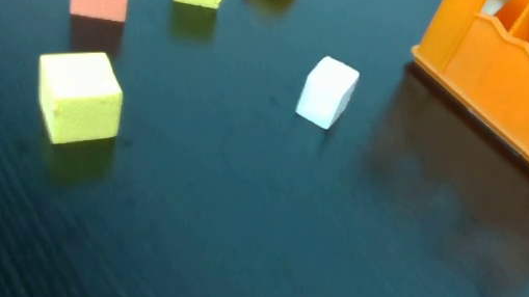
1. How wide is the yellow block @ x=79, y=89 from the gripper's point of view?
0.049 meters.
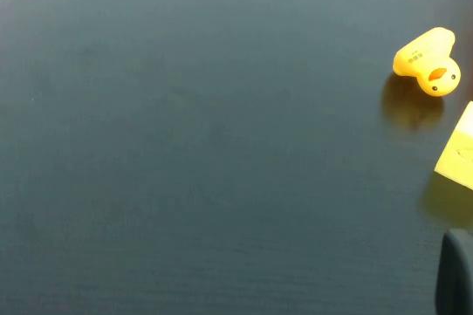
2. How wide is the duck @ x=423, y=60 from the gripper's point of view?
0.045 meters.
